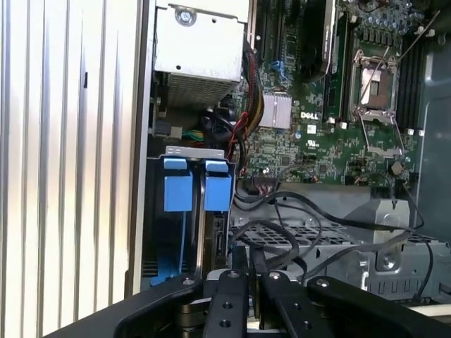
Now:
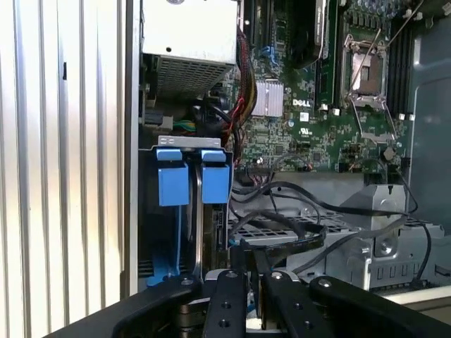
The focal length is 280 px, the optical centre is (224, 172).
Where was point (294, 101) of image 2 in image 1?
[302, 113]
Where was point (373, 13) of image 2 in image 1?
[384, 29]
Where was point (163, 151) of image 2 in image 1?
[169, 160]
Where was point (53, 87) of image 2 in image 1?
[74, 96]
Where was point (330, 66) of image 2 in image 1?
[339, 81]
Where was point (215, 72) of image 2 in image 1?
[222, 88]
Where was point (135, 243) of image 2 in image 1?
[140, 244]
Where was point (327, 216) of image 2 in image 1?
[331, 227]
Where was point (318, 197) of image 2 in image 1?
[323, 208]
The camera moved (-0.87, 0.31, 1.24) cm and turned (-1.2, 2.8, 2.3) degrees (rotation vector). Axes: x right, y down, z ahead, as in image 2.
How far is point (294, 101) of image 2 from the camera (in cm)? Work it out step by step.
Match in image 1: (302, 113)
Lens distortion: small
Corrected for the turn = (302, 113) rotated by (1.2, -2.8, -2.3) degrees = (285, 105)
Shift in x = 285 - 294 = -9 px, too small to triangulate
Depth by eye ≈ 36.5 cm
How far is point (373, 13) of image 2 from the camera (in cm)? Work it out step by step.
Match in image 1: (384, 29)
Lens distortion: small
Corrected for the turn = (384, 29) rotated by (1.2, -2.8, -2.3) degrees = (362, 19)
Shift in x = 362 - 373 = -11 px
Pixels from centre = 362 - 224 = 138 px
Depth = (focal length × move right - pixels from centre × move ahead) / shift = (280 × (-0.87) - 138 × 1.24) / (-11) = (-243.6 - 171.12) / (-11) = -414.72 / (-11) = 37.7 cm
